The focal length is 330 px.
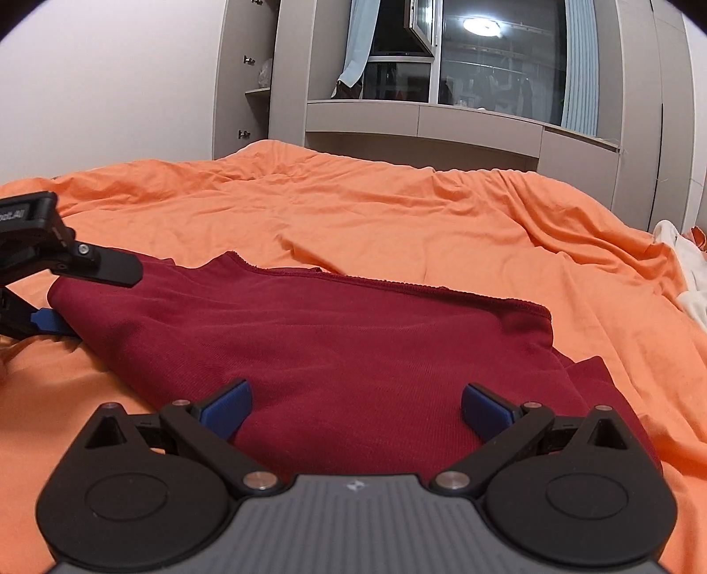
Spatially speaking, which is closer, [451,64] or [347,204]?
[347,204]

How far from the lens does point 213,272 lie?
0.346m

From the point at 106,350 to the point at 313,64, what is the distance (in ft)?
7.078

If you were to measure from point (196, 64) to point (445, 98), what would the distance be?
1802 millimetres

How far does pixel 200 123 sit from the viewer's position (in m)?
1.643

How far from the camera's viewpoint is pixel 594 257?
0.578 meters

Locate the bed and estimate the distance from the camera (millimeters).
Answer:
(397, 220), 678 millimeters

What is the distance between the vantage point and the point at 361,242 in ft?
1.767

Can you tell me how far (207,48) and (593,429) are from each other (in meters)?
2.346

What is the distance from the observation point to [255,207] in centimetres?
79.5

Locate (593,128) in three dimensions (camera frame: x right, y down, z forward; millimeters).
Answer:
(1529, -1160, 1473)

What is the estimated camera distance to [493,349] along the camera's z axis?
0.793ft

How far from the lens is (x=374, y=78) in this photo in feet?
7.002

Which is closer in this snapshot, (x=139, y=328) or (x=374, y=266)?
(x=139, y=328)

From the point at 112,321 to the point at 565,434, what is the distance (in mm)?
205

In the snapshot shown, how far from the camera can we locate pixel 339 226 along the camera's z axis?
2.035 ft

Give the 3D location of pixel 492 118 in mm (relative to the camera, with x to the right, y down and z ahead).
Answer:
(707, -987, 1411)

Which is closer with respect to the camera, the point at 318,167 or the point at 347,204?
the point at 347,204
